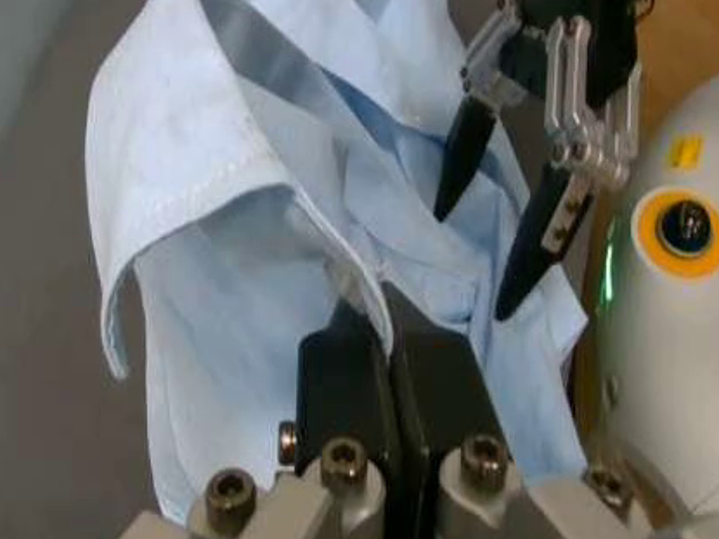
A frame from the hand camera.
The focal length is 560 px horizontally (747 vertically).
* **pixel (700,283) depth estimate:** 24in.
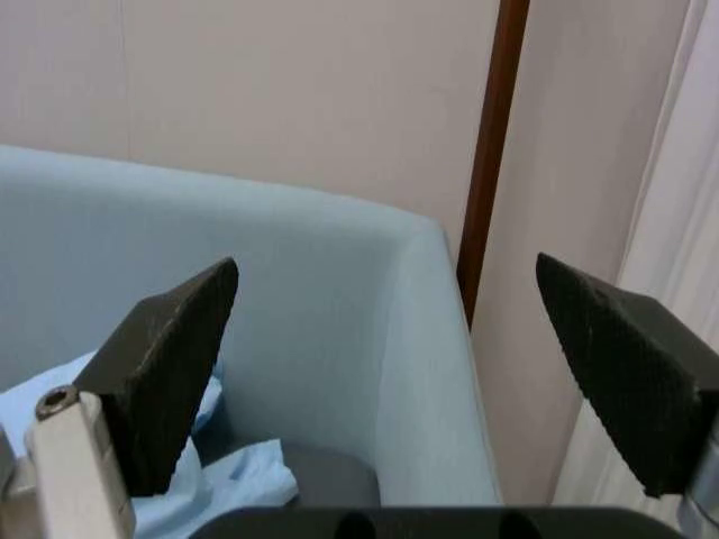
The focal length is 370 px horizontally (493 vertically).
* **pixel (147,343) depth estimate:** 3in.
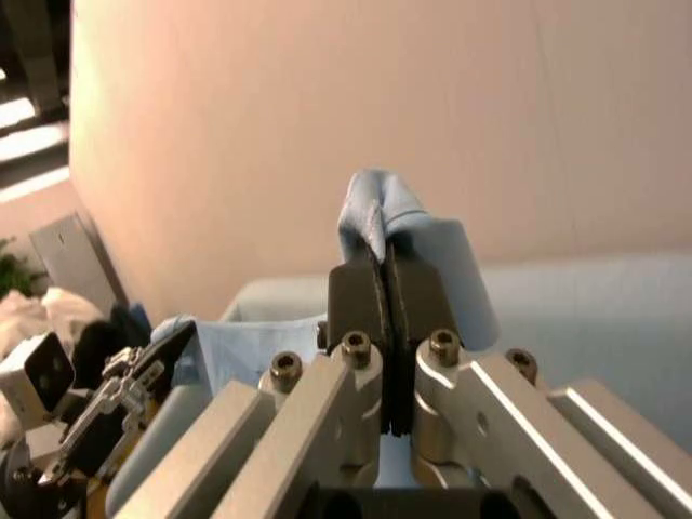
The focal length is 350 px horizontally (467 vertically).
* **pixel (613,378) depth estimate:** 18in.
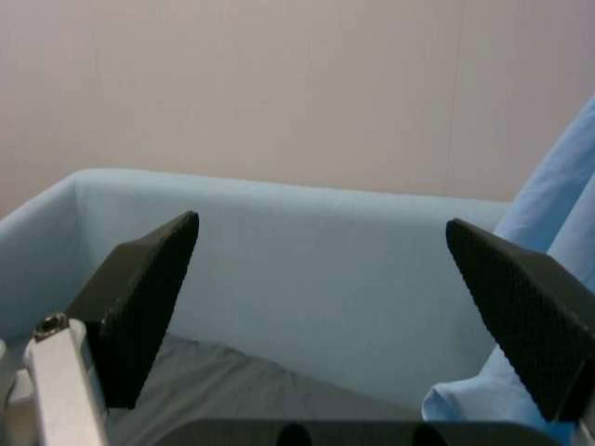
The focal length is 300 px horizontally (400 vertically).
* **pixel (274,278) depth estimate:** 18in.
